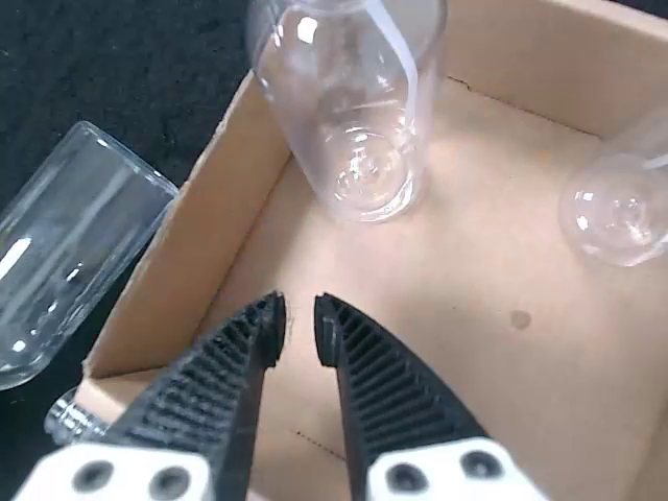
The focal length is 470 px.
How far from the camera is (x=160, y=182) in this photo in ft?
0.615

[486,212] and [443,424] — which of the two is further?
[486,212]

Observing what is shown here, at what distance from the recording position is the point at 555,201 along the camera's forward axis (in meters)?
0.165

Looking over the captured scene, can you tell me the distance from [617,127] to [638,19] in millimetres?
43

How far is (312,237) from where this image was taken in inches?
6.96

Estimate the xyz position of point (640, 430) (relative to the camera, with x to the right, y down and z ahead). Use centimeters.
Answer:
(9.8, 5.8, 14.8)

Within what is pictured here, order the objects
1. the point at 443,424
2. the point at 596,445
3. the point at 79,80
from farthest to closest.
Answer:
the point at 79,80
the point at 596,445
the point at 443,424

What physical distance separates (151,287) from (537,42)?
13.8 cm

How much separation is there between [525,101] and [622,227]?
0.178 ft

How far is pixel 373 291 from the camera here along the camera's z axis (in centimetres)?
16.9

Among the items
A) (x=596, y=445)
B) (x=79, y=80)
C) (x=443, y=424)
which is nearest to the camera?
(x=443, y=424)

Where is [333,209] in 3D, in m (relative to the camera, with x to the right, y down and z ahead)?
(0.002, -0.013, 0.177)

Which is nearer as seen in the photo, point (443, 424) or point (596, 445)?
point (443, 424)

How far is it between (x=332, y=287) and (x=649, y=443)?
111 mm

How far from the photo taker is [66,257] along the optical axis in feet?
0.619

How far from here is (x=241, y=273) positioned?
179 millimetres

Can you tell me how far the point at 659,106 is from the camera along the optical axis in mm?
141

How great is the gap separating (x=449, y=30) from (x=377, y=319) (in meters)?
0.101

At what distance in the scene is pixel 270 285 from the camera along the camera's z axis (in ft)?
0.578

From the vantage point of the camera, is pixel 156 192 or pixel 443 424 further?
pixel 156 192

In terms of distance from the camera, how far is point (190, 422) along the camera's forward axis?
0.296 ft

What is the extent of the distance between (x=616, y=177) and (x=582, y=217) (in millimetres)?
18

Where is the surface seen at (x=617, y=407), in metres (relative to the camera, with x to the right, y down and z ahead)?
(0.092, 0.052, 0.151)
